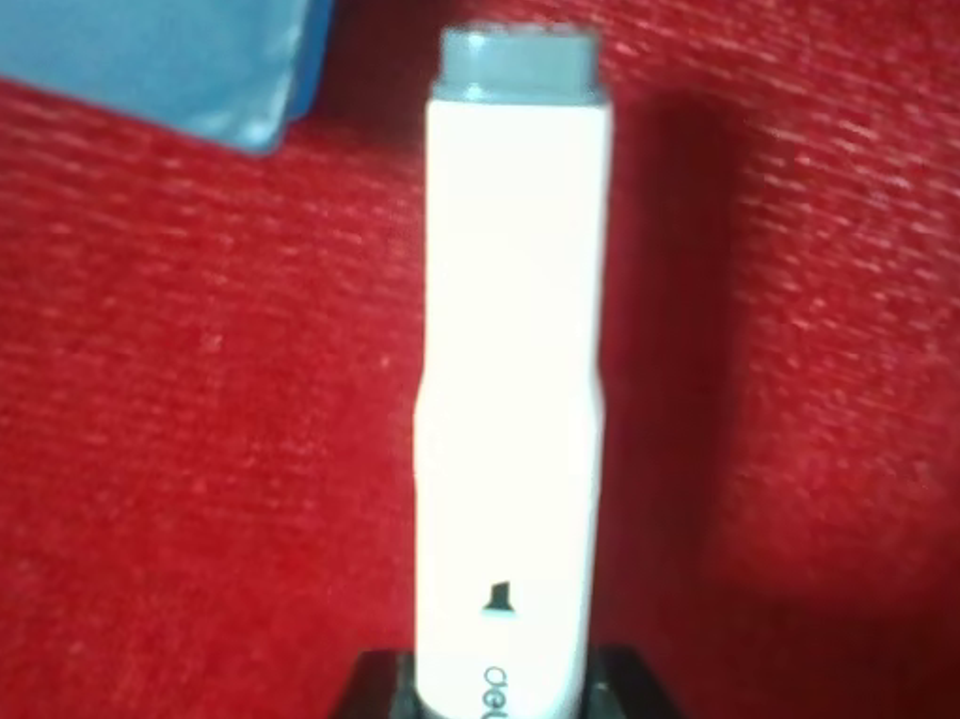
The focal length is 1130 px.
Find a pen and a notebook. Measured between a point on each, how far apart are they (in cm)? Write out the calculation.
Pen: pixel (509, 424), depth ≈ 9.4 cm
Notebook: pixel (130, 59), depth ≈ 10.1 cm
Difference in the image plane ≈ 4.6 cm
Depth difference = 10.1 - 9.4 = 0.7 cm
Distance = √(difference in the image plane² + depth difference²) = √(4.6² + 0.7²) = 4.7 cm
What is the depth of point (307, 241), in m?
0.13
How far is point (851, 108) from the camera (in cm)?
12.2
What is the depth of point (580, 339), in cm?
9.1
